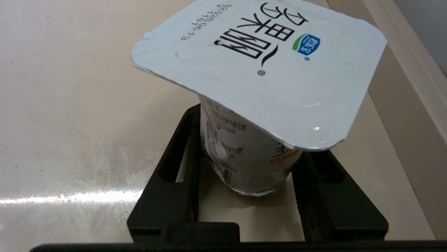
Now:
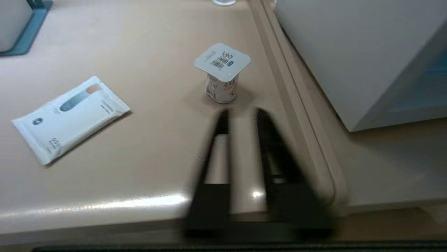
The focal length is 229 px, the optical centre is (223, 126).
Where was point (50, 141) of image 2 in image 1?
out of view
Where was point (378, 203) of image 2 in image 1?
out of view
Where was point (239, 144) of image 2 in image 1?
out of view
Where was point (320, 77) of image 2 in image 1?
out of view
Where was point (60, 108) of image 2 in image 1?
out of view
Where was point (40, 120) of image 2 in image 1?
out of view
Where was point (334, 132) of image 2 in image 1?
out of view
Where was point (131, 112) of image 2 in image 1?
out of view
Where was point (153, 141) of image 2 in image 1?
out of view
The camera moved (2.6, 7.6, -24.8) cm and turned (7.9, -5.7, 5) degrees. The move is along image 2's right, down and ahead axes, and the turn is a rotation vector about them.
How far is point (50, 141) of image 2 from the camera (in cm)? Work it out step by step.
Same point in image 1: out of view, so can't triangulate
Depth by eye ~ 28.9 cm
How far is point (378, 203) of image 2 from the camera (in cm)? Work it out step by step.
Same point in image 1: out of view, so can't triangulate
Depth by eye ~ 26.8 cm
